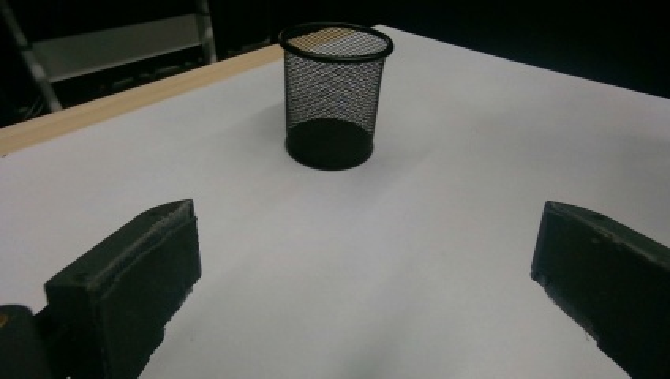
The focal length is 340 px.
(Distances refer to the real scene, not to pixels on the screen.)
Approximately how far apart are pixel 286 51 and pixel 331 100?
0.157ft

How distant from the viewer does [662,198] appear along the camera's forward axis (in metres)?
0.305

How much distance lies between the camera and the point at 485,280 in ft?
0.739

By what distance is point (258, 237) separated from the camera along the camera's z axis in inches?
9.37

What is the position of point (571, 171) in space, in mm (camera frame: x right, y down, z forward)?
(227, -18, 328)

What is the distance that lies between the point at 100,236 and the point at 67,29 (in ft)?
5.133

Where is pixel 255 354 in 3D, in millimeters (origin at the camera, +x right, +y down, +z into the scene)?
(-42, 86, 179)

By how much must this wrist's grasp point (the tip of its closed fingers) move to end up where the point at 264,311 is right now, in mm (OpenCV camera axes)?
(-50, 63, 83)

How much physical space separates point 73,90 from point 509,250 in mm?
2100

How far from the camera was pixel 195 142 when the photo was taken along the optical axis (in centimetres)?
31.8

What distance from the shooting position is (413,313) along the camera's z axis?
0.203 m

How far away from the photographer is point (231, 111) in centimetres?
36.9

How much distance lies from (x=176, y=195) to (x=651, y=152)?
0.474 metres

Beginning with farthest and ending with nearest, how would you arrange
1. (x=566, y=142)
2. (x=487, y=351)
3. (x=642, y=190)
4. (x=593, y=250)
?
1. (x=566, y=142)
2. (x=642, y=190)
3. (x=487, y=351)
4. (x=593, y=250)

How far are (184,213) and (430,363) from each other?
16.0 cm

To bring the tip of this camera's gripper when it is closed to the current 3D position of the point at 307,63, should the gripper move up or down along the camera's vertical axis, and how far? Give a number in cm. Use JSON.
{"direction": "up", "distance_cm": 9.7}

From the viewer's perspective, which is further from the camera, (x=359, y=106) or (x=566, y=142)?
(x=566, y=142)

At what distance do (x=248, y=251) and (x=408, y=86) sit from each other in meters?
0.323

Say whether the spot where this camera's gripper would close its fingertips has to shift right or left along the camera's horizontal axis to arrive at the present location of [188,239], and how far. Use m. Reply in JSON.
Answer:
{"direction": "left", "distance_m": 0.043}

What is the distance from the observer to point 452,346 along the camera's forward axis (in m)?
0.189

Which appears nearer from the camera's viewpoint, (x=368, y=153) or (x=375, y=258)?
(x=375, y=258)

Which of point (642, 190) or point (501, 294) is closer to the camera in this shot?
point (501, 294)

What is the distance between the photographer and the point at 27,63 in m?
1.238

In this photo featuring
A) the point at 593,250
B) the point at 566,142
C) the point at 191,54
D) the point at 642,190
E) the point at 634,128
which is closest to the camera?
the point at 593,250

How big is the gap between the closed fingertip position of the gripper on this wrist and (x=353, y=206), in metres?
0.156

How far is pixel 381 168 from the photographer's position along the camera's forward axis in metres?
0.309

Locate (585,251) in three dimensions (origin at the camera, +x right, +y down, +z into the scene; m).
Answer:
(0.051, 0.013, 0.070)
